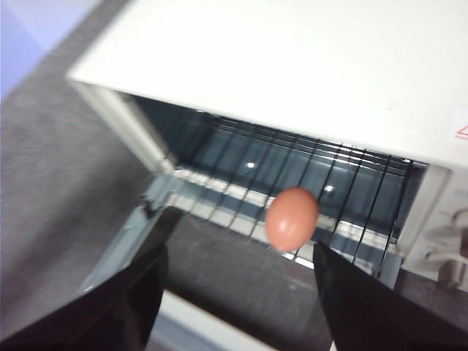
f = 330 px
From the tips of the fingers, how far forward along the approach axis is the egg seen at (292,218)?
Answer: The egg seen at (292,218): 14.5 centimeters.
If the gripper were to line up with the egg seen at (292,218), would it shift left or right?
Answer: Right, as far as I can tell.
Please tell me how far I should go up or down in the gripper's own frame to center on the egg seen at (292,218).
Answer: You'd move 6.5 centimeters down.
